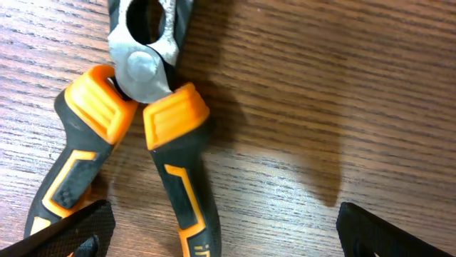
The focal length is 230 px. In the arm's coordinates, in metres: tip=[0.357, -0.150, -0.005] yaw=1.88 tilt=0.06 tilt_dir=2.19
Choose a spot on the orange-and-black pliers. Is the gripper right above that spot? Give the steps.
Orange-and-black pliers: at (95, 106)
Where the gripper would land: (225, 212)
Error right in the image: about -0.037 m
Error up in the image: about 0.050 m
Image right, in the arm's axes = (cos(yaw), sin(yaw)) = (cos(1.88), sin(1.88)) = (-0.304, 0.953)
Image up, in the arm's axes = (-sin(yaw), cos(yaw)) = (-0.953, -0.304)
Move = error right * image right + error up * image up = -0.037 * (-0.304, 0.953) + 0.050 * (-0.953, -0.304) = (-0.036, -0.050) m
New position = tip + move = (0.357, -0.150) + (-0.036, -0.050) = (0.321, -0.200) m
Distance to move = sqrt((-0.036)^2 + (-0.050)^2) = 0.062 m
Lined up (within 0.02 m)? 0.062 >= 0.02, so no
